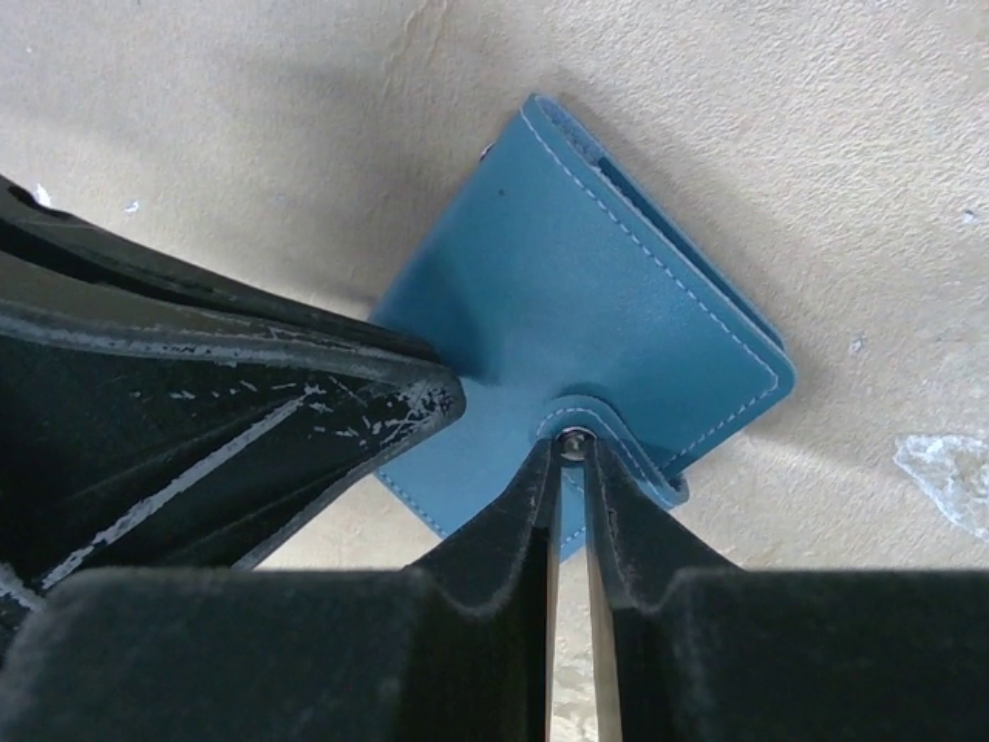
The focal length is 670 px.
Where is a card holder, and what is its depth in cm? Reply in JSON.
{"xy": [575, 296], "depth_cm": 14.0}
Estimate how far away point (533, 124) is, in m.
0.129
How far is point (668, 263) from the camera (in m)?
0.129
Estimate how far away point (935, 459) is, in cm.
14.6
